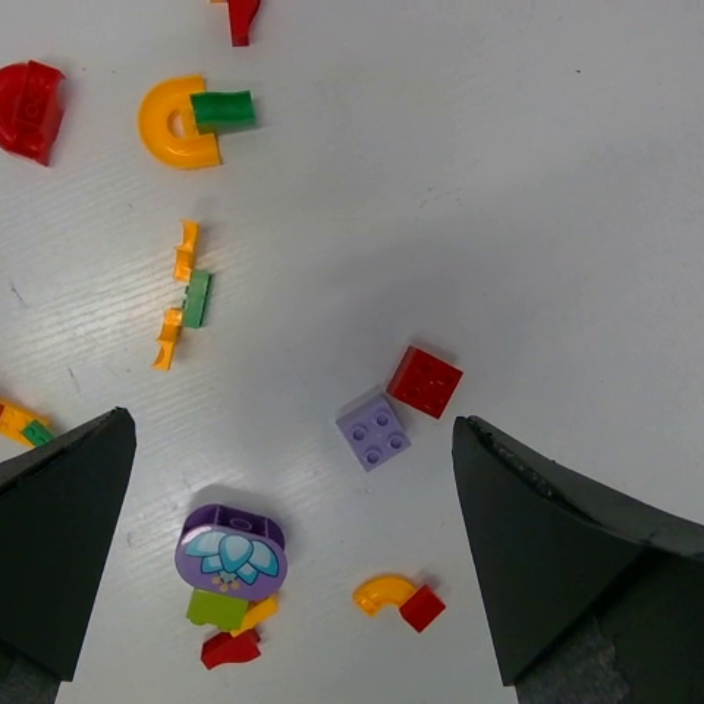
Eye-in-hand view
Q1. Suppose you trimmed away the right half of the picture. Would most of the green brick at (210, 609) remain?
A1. Yes.

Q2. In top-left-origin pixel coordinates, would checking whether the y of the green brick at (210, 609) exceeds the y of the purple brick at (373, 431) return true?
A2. Yes.

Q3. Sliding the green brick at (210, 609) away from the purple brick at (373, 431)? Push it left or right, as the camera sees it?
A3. Left.

